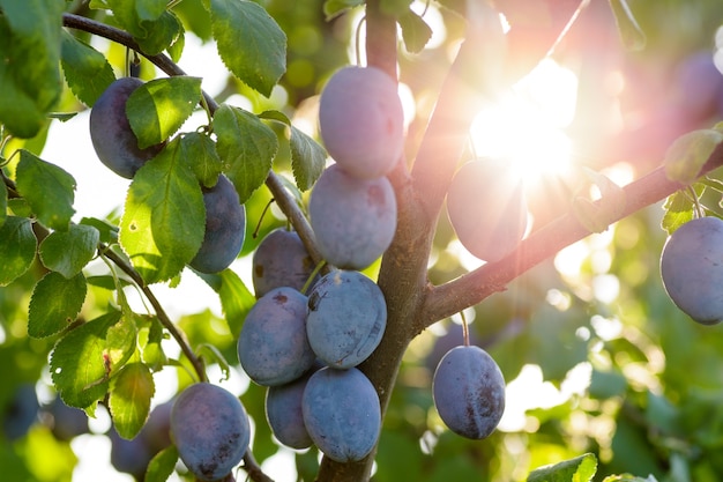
The depth of the green leaf near x=163, y=216 is 0.59 m.
Compared with the dark blue plum near x=362, y=120, pixel x=327, y=346 is farther from the lens by 0.08 m.
In camera coordinates, pixel x=382, y=71 has a depth of 0.55 m.
In this image, the depth of pixel x=94, y=331 is roughly 0.66 m.
Measured in 3D, the distance from the dark blue plum near x=362, y=120 to the green leaf near x=163, y=216 is 0.11 m.
From the lens, pixel x=170, y=26 is about 0.60 m away.
